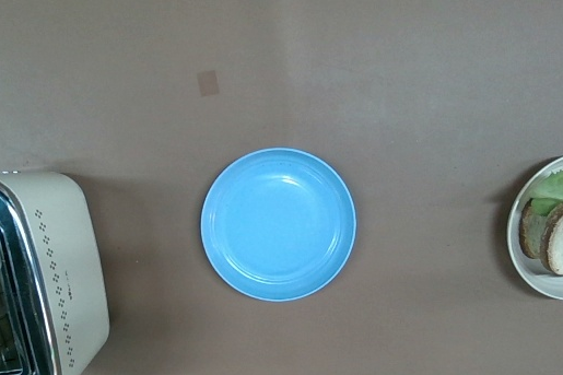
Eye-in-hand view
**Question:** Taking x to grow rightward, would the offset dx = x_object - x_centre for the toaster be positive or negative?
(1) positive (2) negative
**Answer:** 2

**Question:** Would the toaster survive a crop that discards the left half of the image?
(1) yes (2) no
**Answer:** 2

